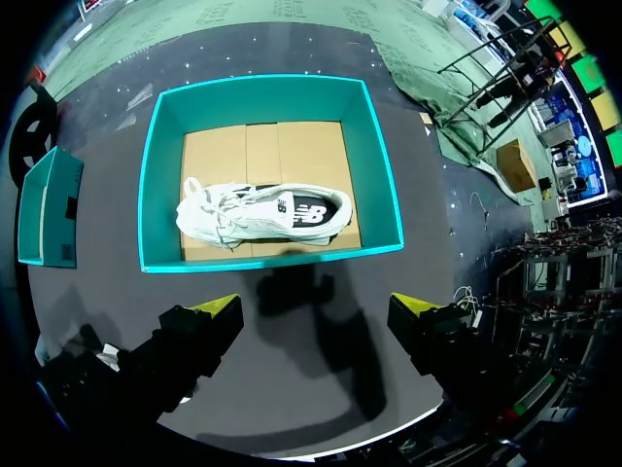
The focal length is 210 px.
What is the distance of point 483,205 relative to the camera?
155.5 centimetres

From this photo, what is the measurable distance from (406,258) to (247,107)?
459 millimetres

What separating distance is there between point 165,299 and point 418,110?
2.15 metres

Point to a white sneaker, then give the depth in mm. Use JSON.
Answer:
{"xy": [259, 214], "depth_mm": 279}

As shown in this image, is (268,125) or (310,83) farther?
(268,125)

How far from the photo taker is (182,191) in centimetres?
34.5

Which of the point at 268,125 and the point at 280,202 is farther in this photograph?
the point at 268,125

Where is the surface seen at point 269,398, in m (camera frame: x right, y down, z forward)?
(-0.100, 0.381, 0.322)

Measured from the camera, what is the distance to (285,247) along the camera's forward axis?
37.3 centimetres

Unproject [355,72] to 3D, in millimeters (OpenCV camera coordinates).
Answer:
(357, -1367, 1470)

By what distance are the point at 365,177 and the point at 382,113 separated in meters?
0.26

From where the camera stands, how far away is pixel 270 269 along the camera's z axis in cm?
36.7

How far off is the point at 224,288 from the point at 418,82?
243.1 centimetres

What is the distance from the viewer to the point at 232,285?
1.142ft

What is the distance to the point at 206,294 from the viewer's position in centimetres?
33.5

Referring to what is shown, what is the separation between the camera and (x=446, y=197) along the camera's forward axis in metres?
1.44

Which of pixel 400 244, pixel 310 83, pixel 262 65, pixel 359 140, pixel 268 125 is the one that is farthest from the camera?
pixel 262 65

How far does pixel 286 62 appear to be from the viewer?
1338mm
